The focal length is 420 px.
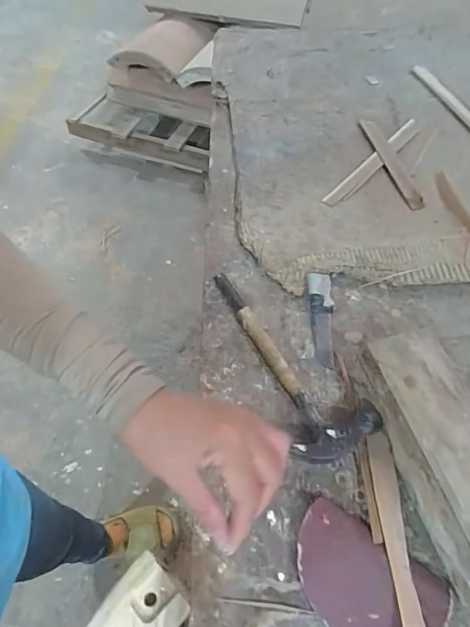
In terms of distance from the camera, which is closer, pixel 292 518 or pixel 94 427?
pixel 292 518

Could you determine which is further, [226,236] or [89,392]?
[226,236]

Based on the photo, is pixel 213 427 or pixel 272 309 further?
pixel 272 309

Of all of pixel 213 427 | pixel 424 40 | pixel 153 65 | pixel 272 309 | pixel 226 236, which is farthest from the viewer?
pixel 153 65

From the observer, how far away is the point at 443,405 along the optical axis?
0.354 meters

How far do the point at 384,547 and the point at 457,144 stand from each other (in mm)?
552

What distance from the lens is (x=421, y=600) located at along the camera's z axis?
1.048 ft

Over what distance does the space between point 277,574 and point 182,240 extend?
143.5cm

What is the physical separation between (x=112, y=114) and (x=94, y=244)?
2.227ft

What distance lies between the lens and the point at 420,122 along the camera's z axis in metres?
0.657

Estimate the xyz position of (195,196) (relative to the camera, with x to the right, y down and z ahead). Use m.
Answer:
(-0.169, -0.495, 1.795)

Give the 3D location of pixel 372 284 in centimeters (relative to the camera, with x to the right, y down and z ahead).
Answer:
(16.2, -3.4, 49.7)

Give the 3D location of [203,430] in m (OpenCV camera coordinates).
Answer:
(-0.020, 0.076, 0.277)

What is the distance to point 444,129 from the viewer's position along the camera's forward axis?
25.11 inches

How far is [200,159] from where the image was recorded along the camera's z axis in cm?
178.9

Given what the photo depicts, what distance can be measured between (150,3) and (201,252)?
1284mm

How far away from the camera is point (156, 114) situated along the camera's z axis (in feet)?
6.243

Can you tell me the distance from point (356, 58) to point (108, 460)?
1.144 meters

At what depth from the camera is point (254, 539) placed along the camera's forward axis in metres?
0.357

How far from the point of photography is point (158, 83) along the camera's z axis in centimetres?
180.5

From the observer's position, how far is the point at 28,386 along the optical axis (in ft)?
4.433

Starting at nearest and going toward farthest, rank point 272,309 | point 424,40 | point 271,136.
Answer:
point 272,309
point 271,136
point 424,40

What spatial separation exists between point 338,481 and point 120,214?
157.1cm
